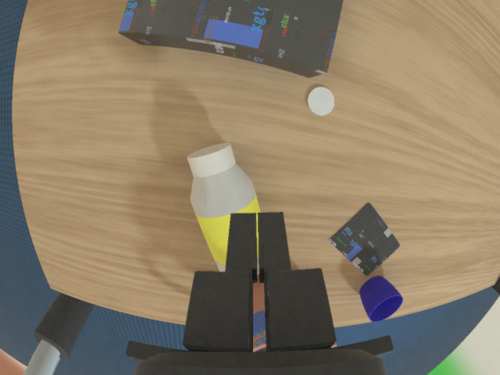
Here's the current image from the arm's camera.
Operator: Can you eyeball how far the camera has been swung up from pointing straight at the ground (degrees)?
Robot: 21
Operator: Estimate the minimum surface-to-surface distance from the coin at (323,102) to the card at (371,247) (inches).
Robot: 4
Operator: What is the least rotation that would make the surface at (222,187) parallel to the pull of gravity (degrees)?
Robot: 60
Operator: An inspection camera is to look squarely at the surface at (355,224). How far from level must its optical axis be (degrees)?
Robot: 90
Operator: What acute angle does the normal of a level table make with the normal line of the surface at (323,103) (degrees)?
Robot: 0
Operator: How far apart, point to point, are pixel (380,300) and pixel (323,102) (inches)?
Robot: 8
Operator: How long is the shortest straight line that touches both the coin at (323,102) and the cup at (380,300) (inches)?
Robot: 8
